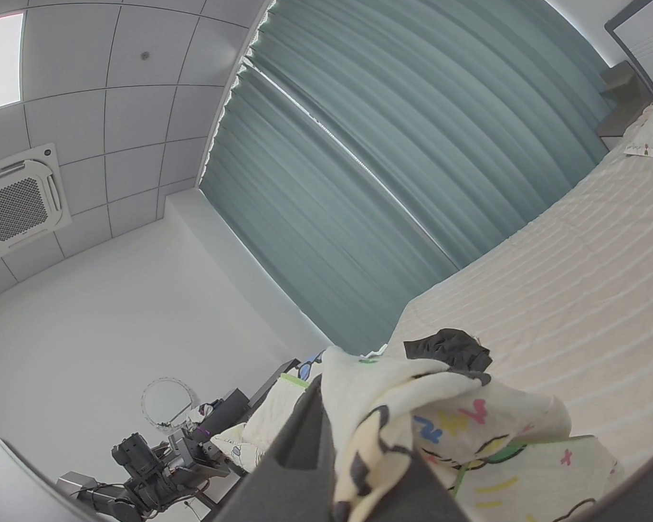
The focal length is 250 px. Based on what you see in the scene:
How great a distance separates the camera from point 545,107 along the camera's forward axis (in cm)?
94.6

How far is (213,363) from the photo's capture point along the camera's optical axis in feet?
7.570

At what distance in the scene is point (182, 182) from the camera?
2.659m

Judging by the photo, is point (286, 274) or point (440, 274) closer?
point (440, 274)

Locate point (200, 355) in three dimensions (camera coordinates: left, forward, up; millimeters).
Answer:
(1278, 2282, -966)

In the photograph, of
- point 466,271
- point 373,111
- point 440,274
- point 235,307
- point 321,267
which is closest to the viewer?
point 466,271

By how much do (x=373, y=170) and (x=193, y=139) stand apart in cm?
195.1

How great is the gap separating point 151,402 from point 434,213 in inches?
113.15

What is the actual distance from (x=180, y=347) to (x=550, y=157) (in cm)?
336.8

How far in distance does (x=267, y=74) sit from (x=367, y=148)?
1134 millimetres

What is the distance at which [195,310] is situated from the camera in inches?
97.89

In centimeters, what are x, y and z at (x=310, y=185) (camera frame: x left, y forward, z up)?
(13.8, 204.1, 64.3)

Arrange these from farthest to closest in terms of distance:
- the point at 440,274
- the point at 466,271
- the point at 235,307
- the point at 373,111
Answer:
the point at 235,307, the point at 440,274, the point at 373,111, the point at 466,271

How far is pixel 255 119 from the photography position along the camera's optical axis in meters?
2.027

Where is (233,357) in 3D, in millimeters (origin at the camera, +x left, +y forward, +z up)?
(981, 2444, -1025)

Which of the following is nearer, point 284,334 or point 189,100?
point 189,100

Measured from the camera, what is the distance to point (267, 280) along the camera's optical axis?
2810 mm

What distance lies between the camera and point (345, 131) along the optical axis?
5.466ft

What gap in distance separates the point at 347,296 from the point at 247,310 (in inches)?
42.84

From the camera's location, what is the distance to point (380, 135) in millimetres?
1553

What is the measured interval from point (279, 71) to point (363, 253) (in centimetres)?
170.3

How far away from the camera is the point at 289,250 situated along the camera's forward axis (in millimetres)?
2539

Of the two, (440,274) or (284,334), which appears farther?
(284,334)
